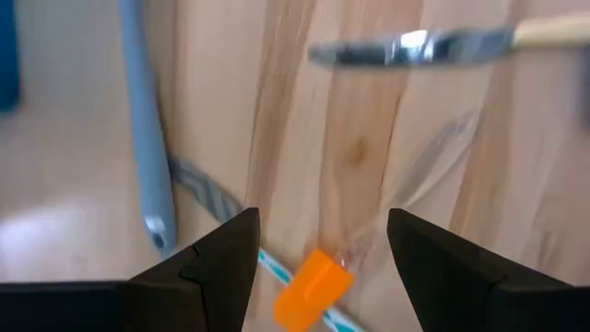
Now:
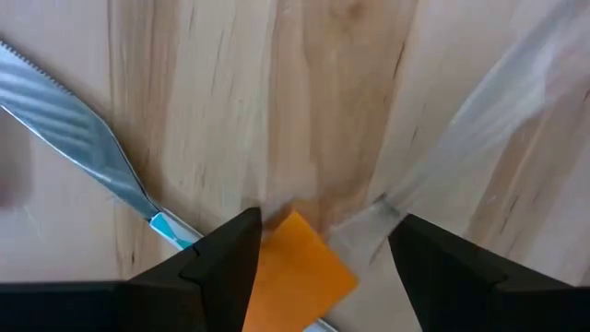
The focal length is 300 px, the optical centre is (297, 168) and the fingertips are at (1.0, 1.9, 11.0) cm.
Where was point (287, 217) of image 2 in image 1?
[314, 248]
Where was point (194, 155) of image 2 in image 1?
[282, 224]
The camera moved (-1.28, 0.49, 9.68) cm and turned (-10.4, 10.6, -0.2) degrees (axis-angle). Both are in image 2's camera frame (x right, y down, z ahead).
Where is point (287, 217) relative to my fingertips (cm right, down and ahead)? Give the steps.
Same point in image 1: (314, 248)
Lens distortion: too large to triangulate
Estimated depth ≈ 10.8 cm
Right of the camera = (x - centre x) * depth / focal length = (287 - 297) * 10.8 / 300 = -0.4 cm
Down from the camera = (y - centre y) * depth / focal length = (217 - 168) * 10.8 / 300 = 1.8 cm
From the fingertips = (right, down, depth) - fingertips = (-0.4, 1.8, 10.8) - (1.0, 1.9, 11.0) = (-1.4, -0.1, -0.2) cm
Between the fingers? yes
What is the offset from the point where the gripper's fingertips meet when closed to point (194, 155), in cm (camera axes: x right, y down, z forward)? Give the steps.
Same point in image 1: (282, 224)
Lens distortion: small
With the camera's turn undone = (282, 224) rotated by (10.4, -10.6, 0.2) degrees = (226, 169)
Shift in x = 226 - 194 = 32 px
Pixels from centre = 226 - 297 = -71 px
Depth = (focal length * move right - pixels from centre * move ahead) / shift = (300 * (-1.28) - (-71) * 9.68) / 32 = (-384 - (-687.28)) / 32 = 303.28 / 32 = 9.5 cm
Right of the camera = (x - centre x) * depth / focal length = (194 - 297) * 9.5 / 300 = -3.3 cm
Down from the camera = (y - centre y) * depth / focal length = (155 - 168) * 9.5 / 300 = -0.4 cm
From the fingertips = (right, down, depth) - fingertips = (-3.3, -0.4, 9.5) - (1.0, 1.9, 11.0) = (-4.3, -2.3, -1.5) cm
Between the fingers? no
